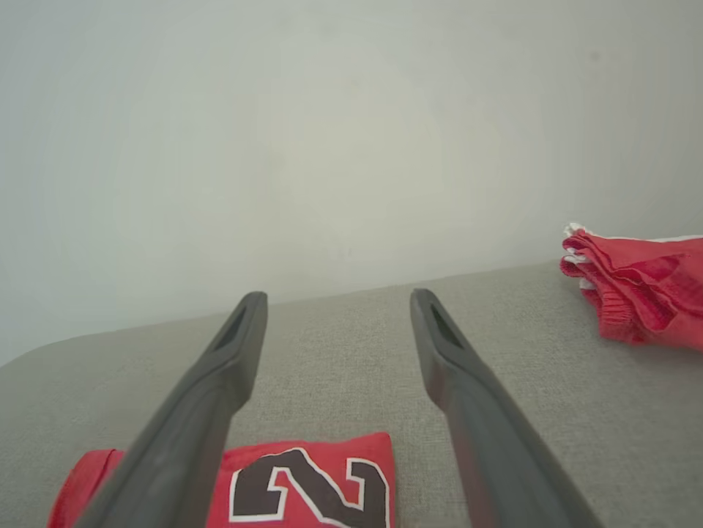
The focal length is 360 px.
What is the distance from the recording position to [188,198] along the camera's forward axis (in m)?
0.596

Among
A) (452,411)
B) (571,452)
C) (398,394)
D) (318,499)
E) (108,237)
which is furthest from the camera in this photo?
(108,237)

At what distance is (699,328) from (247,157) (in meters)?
0.550

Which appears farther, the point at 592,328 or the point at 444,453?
the point at 592,328

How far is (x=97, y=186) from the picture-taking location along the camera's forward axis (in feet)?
1.991

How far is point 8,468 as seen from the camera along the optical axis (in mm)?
290

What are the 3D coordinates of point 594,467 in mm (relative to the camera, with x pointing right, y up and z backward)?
(134, -112, -185)

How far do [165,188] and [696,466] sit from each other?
2.251 ft

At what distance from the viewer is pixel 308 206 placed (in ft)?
1.893

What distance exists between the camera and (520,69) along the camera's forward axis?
471mm

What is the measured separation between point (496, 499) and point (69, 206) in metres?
0.791

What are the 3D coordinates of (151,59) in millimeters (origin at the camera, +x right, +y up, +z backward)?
(-287, 292, -520)

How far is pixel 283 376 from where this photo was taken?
0.314m

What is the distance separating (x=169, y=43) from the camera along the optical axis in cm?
50.9

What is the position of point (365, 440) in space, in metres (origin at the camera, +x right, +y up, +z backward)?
(0.007, -0.107, -0.208)

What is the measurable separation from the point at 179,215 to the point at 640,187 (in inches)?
27.96

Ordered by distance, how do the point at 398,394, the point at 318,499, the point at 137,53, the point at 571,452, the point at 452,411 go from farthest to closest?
the point at 137,53 → the point at 398,394 → the point at 571,452 → the point at 318,499 → the point at 452,411

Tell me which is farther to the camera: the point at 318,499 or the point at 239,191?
the point at 239,191

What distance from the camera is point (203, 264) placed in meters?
0.641

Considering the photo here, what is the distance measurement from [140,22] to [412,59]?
1.238 feet

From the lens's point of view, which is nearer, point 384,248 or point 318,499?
point 318,499

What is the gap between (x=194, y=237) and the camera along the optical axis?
2.044ft

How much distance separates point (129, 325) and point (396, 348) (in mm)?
638
